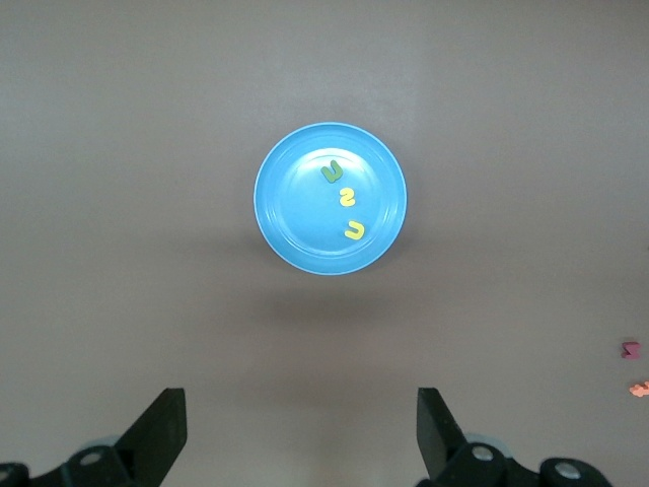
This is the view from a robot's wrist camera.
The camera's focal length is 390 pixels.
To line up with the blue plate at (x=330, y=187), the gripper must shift right.
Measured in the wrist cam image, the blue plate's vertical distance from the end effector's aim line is 11 cm up.
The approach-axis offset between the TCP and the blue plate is 37 cm.
